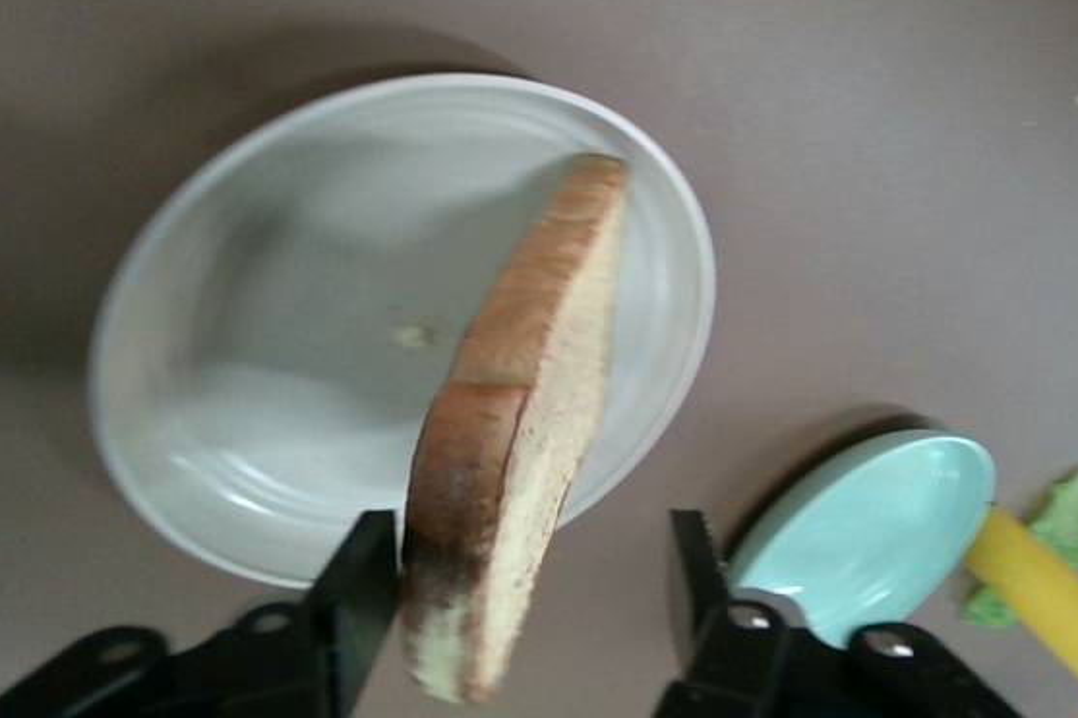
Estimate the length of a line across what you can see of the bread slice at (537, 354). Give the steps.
Real span ≈ 15.9 cm
Endpoints: (416, 676), (612, 158)
Span in pixels = √((612 - 416)² + (676 - 158)²) = 554 px
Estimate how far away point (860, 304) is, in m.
0.376
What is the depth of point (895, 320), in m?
0.394
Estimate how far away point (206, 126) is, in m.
0.210
